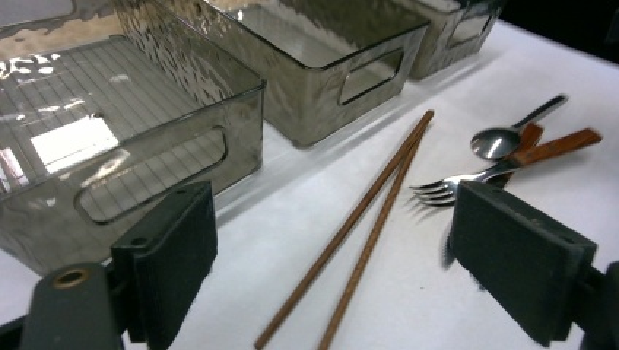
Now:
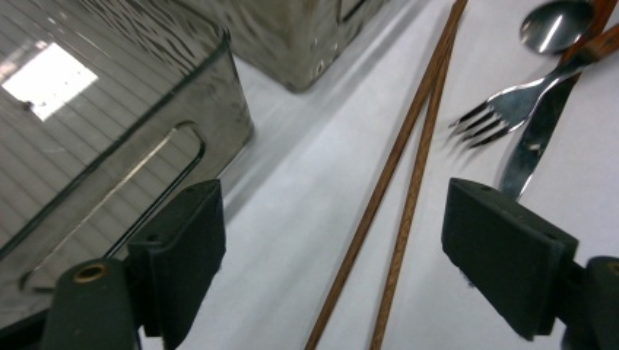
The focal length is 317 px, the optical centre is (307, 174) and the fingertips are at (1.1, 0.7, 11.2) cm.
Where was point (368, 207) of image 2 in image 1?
[339, 232]
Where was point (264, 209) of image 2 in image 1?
[256, 219]
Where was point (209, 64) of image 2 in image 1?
[249, 94]
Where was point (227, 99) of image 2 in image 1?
[251, 126]
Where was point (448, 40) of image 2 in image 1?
[417, 134]
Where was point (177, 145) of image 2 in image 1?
[204, 148]
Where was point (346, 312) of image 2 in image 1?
[306, 311]
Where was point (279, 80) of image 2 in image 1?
[289, 137]
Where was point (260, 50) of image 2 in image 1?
[281, 113]
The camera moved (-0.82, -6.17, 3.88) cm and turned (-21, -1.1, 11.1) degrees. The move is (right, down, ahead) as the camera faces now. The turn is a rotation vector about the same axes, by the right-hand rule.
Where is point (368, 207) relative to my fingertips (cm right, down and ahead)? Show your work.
Same point in image 1: (339, 232)
Lens distortion: small
With the camera's turn undone = (339, 232) rotated by (21, 1.1, -11.1) degrees = (345, 107)
Shift in y = 107 - 207 = -100 px
Pixels from centre = 107 - 174 = -67 px
Depth = (focal length * move down - pixels from centre * move ahead) / shift = (317 * (-6.17) - (-67) * 3.88) / (-100) = (-1955.89 - (-259.96)) / (-100) = -1695.93 / (-100) = 17.0 cm
Right of the camera = (x - centre x) * depth / focal length = (368 - 307) * 17.0 / 317 = 3.3 cm
Down from the camera = (y - centre y) * depth / focal length = (207 - 174) * 17.0 / 317 = 1.8 cm
From the fingertips = (right, down, depth) - fingertips = (3.3, 1.8, 17.0) - (1.1, 0.7, 11.2) = (2.2, 1.1, 5.8) cm
Is that point where the fingertips would close? no
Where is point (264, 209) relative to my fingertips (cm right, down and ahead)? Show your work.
Same point in image 1: (256, 219)
Lens distortion: small
With the camera's turn undone = (256, 219) rotated by (21, 1.1, -11.1) degrees = (260, 111)
Shift in y = 111 - 209 = -98 px
Pixels from centre = 111 - 174 = -63 px
Depth = (focal length * move down - pixels from centre * move ahead) / shift = (317 * (-6.17) - (-63) * 3.88) / (-98) = (-1955.89 - (-244.44)) / (-98) = -1711.45 / (-98) = 17.5 cm
Right of the camera = (x - centre x) * depth / focal length = (264 - 307) * 17.5 / 317 = -2.4 cm
Down from the camera = (y - centre y) * depth / focal length = (209 - 174) * 17.5 / 317 = 1.9 cm
From the fingertips = (right, down, depth) - fingertips = (-2.4, 1.9, 17.5) - (1.1, 0.7, 11.2) = (-3.5, 1.2, 6.3) cm
Is that point where the fingertips would close? no
